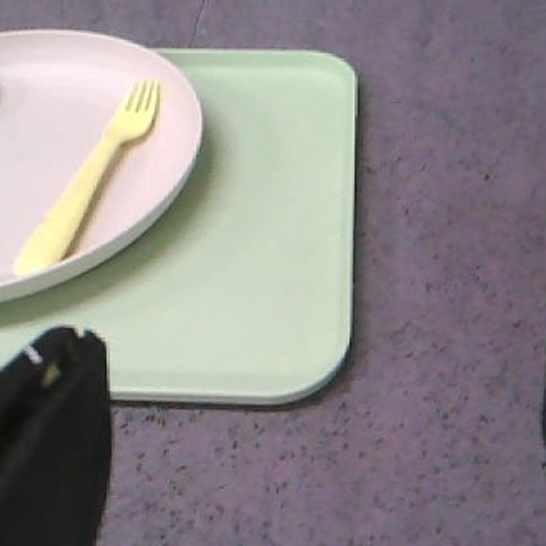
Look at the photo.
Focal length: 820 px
tool tip to the fork at (130, 124) along axis:
35.8 centimeters
the fork at (130, 124) offset left or right of the gripper:
Left: 10.8 centimeters
the tray at (227, 305) L/R of the gripper:
Left
forward distance from fingertips along the gripper's pointing direction to the tray at (227, 305):
23.5 centimeters
